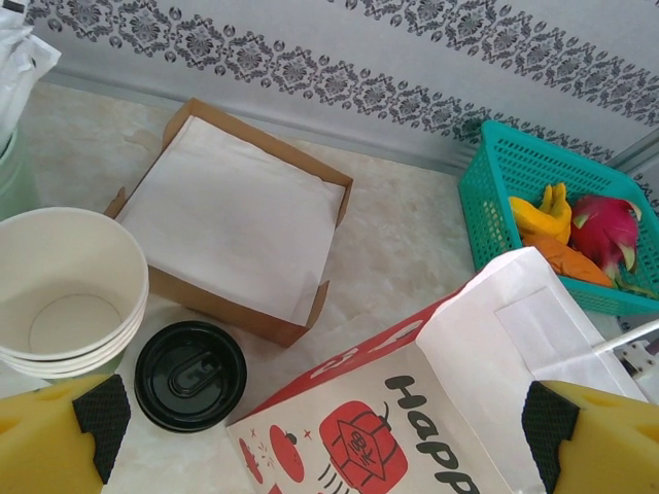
width check, the loose black lid at (191, 374) vs 60 mm: is it wider
Reply YES or NO. Answer: YES
Say the depth of the loose black lid at (191, 374). Report lengths in millimetres. Leave out the unit. Answer: 349
